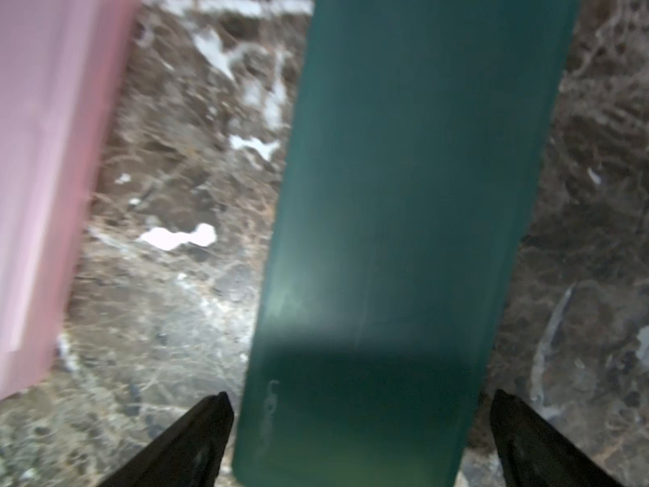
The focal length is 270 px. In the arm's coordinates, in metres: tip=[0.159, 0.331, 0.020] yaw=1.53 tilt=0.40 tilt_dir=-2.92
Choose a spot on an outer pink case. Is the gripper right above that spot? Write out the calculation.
Outer pink case: pixel (48, 48)
Spot straight below the gripper: (362, 383)
Offset right in the image ≈ -0.104 m
Offset up in the image ≈ 0.111 m
Image right, in the arm's axes = (cos(yaw), sin(yaw)) = (cos(1.53), sin(1.53)) = (0.041, 0.999)
Image up, in the arm's axes = (-sin(yaw), cos(yaw)) = (-0.999, 0.041)
Move = offset right × image right + offset up × image up = -0.104 × (0.041, 0.999) + 0.111 × (-0.999, 0.041) = (-0.115, -0.099) m
New position = tip + move = (0.159, 0.331) + (-0.115, -0.099) = (0.044, 0.232) m
Length of the move = √((-0.115)² + (-0.099)²) = 0.152 m
Lined up (within 0.02 m)? 0.152 ≥ 0.02, so no
